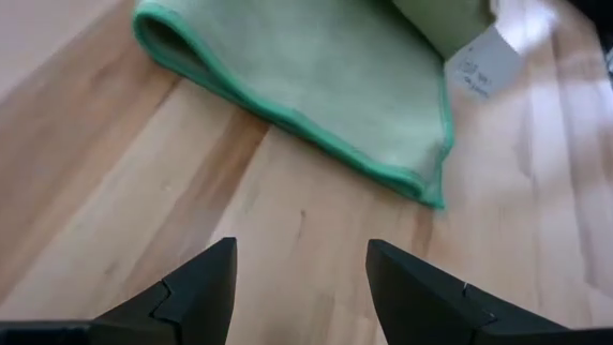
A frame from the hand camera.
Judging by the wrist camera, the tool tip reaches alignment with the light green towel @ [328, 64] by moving up.
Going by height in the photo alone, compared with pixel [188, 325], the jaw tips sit higher.
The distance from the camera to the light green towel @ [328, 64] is 8.0 inches.
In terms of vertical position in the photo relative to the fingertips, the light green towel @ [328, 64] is further up.
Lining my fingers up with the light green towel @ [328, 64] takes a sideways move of 0.8 inches to the right.
